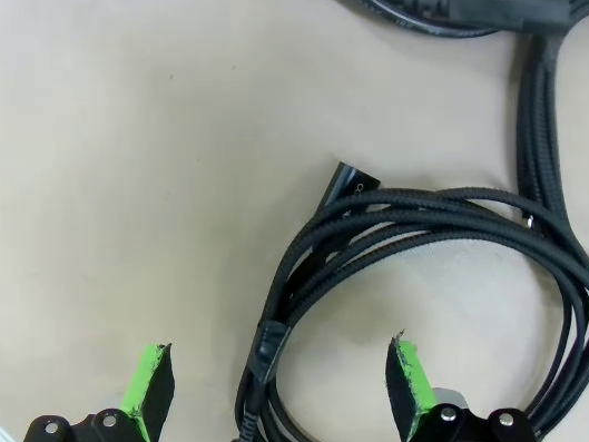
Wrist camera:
The real-world distance between the point at (248, 351) and the point at (467, 15) is approximately 162 millimetres.
Of the point at (548, 140) and the point at (490, 360), nearest the camera position is the point at (548, 140).
The point at (105, 363) and the point at (259, 161) are 127 millimetres apart.
Between the point at (490, 360) and the point at (548, 140), the distance is 104 millimetres.
Measured from the camera, the point at (105, 363) is 179 millimetres away.
Of the point at (467, 15) and the point at (27, 213), the one with the larger depth is the point at (27, 213).
